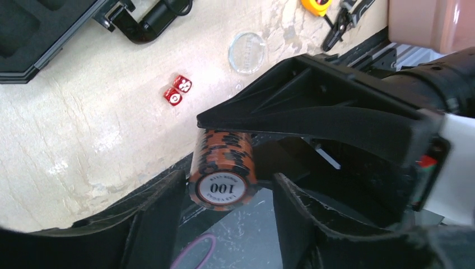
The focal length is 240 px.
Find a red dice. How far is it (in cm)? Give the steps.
Position in the image: (182, 83)
Edges: (174, 79), (190, 88)
Size in the image = sqrt((190 - 174)**2 + (88 - 79)**2) = 18 px
Actual size ~ 2.2 cm
Distance = focal length * actual size / size in the image = 240 * 2.2 / 18 = 29.3 cm
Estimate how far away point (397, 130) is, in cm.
10.5
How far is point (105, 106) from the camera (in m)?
0.283
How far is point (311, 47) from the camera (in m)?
0.414
